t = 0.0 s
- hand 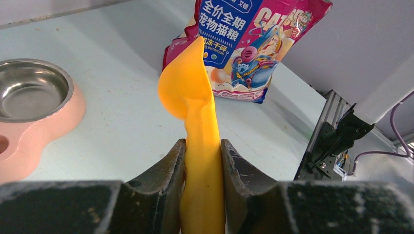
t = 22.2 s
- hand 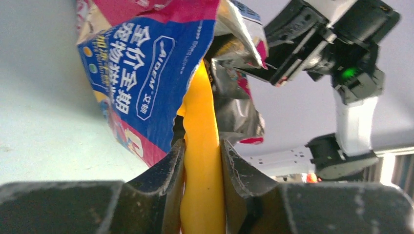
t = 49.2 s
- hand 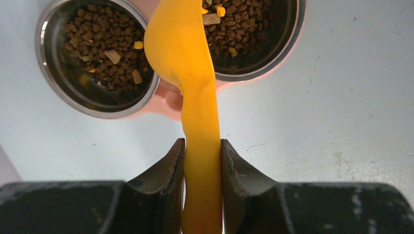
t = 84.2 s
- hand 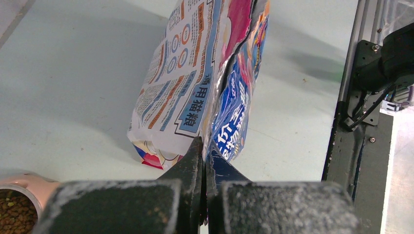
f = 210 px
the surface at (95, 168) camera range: 38.5 centimetres
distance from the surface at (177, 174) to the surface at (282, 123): 38.7 centimetres
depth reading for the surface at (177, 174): 8.4 centimetres
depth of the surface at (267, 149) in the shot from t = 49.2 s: 31.3 centimetres
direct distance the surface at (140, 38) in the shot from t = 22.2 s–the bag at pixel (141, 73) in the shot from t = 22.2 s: 2.9 centimetres
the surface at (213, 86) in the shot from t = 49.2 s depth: 13.2 centimetres
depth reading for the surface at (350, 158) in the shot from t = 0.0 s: 63.9 centimetres
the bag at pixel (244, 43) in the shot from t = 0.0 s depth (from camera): 38.5 centimetres
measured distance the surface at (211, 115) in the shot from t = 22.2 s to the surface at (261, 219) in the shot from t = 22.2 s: 9.8 centimetres
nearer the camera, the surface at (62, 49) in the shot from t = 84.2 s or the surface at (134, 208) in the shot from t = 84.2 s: The surface at (134, 208) in the shot from t = 84.2 s
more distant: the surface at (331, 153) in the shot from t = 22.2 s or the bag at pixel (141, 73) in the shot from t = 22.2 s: The surface at (331, 153) in the shot from t = 22.2 s
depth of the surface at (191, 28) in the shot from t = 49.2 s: 13.0 centimetres
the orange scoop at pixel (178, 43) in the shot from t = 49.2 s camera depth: 13.0 centimetres
